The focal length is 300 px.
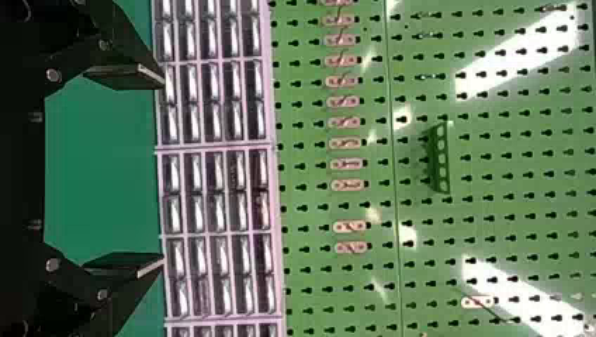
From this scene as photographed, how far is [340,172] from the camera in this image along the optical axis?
2.380 feet

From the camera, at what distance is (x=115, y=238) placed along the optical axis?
1.494 feet

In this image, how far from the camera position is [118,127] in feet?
1.556

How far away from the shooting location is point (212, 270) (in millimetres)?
577

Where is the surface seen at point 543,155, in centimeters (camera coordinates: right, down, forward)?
(58.4, -3.9, 71.9)

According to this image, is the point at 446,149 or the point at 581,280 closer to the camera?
the point at 446,149

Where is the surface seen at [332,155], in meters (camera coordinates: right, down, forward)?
(0.078, -0.039, 0.726)

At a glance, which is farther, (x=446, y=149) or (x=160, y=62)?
(x=446, y=149)

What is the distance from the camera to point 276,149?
0.710m

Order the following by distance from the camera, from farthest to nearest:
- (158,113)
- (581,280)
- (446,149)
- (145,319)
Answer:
(581,280), (446,149), (158,113), (145,319)

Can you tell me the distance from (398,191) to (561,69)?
493 millimetres

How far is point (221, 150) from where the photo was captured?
575 mm

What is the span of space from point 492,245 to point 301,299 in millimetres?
475

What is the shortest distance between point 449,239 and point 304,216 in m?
0.352

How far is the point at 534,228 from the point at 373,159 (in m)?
0.420

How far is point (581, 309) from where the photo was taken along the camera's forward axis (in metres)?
0.712

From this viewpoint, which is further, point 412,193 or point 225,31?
point 412,193

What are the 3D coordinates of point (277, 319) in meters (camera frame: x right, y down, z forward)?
(-0.042, 0.282, 0.574)

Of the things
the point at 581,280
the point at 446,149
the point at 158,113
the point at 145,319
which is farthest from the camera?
the point at 581,280

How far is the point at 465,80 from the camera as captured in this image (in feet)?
2.370

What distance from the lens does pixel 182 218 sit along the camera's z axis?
1.889 ft

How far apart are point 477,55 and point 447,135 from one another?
0.794 ft

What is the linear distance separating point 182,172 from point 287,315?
1.388 feet
